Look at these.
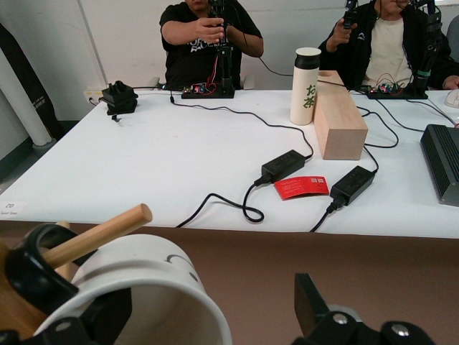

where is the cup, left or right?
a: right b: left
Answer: a
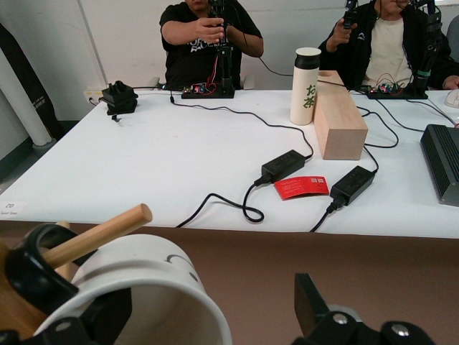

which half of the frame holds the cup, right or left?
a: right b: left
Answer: a
